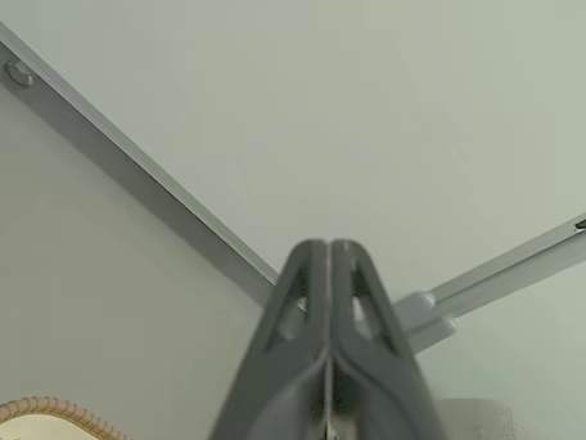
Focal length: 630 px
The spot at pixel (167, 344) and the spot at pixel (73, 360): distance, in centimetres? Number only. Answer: 14.3
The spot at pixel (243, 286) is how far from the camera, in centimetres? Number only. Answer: 96.7
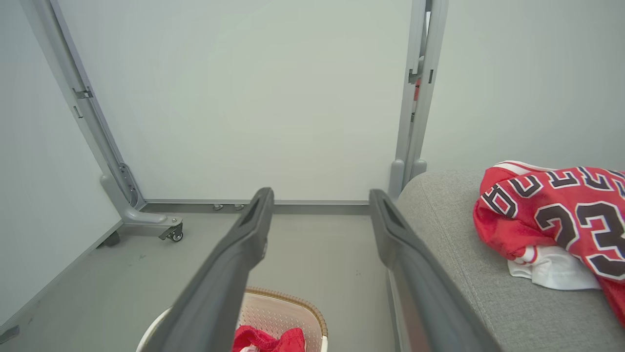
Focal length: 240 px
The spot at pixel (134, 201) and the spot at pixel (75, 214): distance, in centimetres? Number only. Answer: 24.3
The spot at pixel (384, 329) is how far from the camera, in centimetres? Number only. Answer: 52.8
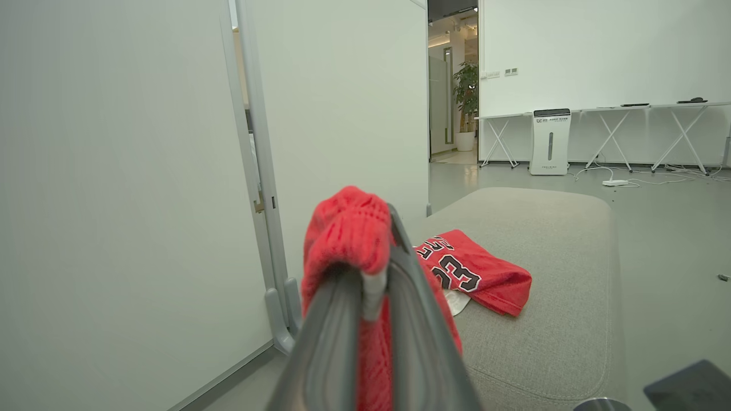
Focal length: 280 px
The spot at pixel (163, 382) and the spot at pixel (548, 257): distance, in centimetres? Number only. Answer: 90.3
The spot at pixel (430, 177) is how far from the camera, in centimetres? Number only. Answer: 322.7
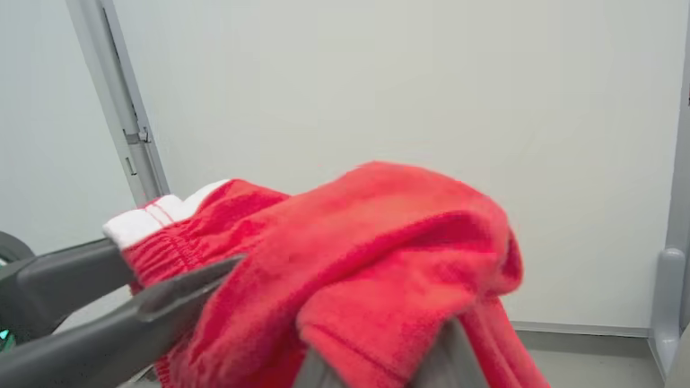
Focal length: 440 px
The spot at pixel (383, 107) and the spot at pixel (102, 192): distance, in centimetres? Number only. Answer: 51.5
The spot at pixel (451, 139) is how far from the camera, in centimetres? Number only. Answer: 72.8
